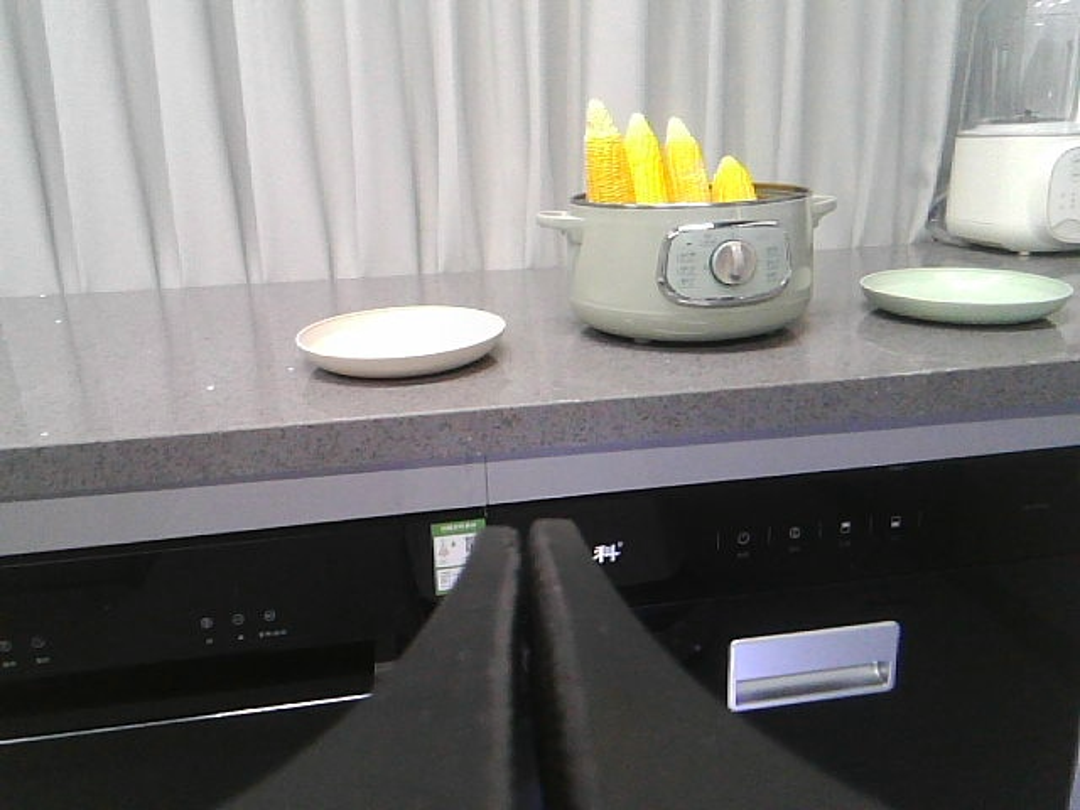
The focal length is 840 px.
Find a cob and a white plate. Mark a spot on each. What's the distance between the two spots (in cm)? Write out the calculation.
Cob: pixel (643, 147), depth ≈ 89.7 cm
White plate: pixel (395, 341), depth ≈ 82.8 cm
Offset across the image ≈ 33.0 cm
Depth offset = 89.7 - 82.8 = 6.9 cm
Total distance = √(offset across the image² + depth offset²) = √(33.0² + 6.9²) = 33.7 cm
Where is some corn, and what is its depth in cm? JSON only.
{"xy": [610, 184], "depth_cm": 81.1}
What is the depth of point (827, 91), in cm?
126.4
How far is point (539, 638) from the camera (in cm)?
10.0
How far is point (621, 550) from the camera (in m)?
0.713
